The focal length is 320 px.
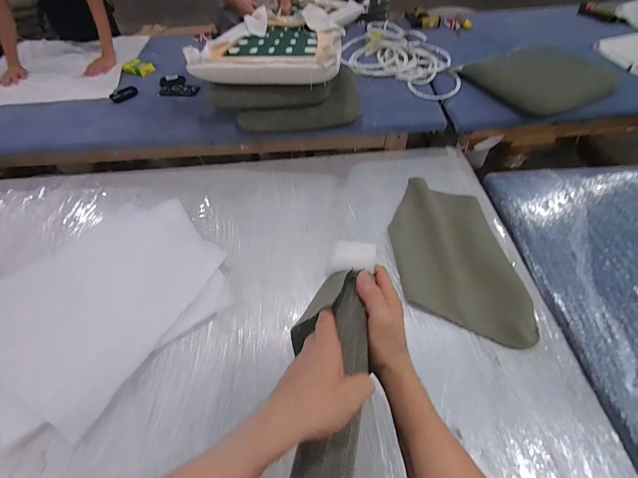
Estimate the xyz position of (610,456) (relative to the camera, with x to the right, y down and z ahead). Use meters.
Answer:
(0.576, 0.431, 0.640)

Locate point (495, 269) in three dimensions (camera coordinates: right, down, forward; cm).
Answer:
(46.4, 8.0, 85.2)

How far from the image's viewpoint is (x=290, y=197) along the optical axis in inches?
45.55

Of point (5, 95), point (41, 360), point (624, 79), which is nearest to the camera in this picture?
point (41, 360)

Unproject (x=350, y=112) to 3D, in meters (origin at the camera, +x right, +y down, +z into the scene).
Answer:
(0.109, -0.441, 1.127)

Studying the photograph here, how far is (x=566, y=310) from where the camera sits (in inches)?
32.56

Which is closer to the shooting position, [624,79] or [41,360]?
[41,360]

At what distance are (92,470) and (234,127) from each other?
1045 millimetres

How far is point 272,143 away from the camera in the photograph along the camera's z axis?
1238 millimetres

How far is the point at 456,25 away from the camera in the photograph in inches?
62.11

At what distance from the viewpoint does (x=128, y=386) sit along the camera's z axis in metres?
0.772

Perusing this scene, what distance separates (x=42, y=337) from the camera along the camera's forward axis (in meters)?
0.860

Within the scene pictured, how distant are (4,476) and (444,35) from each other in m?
2.103

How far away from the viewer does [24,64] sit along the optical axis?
1.608 m

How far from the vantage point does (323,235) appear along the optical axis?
1.041 m

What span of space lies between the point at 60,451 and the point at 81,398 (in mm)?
103

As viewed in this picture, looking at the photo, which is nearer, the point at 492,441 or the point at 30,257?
the point at 492,441

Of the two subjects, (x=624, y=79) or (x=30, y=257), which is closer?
(x=30, y=257)

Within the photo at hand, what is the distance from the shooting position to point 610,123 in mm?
1199

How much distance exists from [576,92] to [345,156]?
2.650 feet

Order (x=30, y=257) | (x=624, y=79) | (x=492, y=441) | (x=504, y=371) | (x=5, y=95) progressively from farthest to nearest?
(x=5, y=95) → (x=624, y=79) → (x=30, y=257) → (x=504, y=371) → (x=492, y=441)

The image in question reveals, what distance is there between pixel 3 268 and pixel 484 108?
1.685m

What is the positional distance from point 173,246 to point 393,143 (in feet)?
2.889
